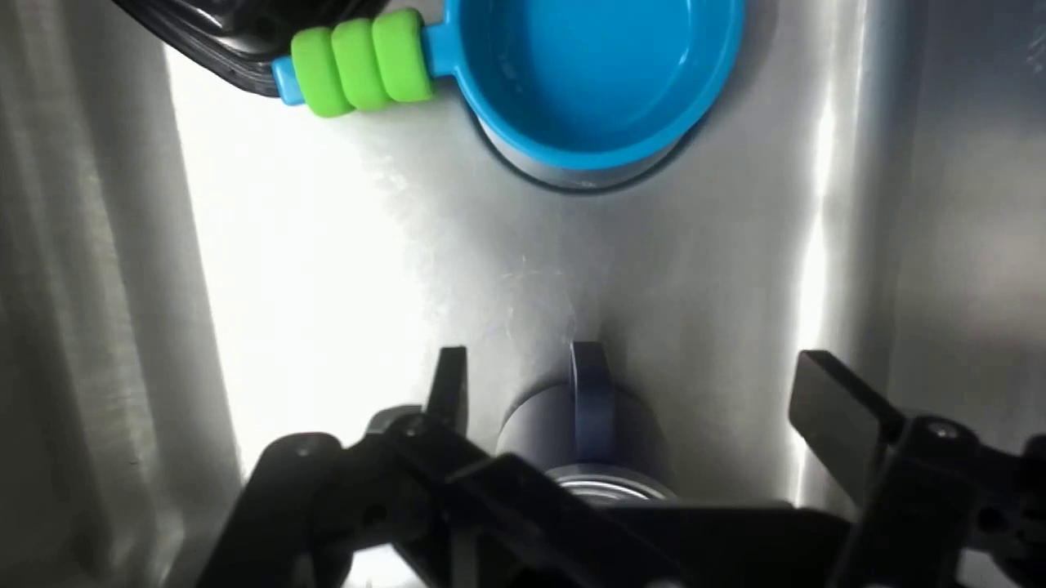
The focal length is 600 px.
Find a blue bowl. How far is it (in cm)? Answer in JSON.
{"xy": [590, 76], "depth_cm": 27.3}
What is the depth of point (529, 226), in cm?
29.1
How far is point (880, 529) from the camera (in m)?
0.08
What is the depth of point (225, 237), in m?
0.30
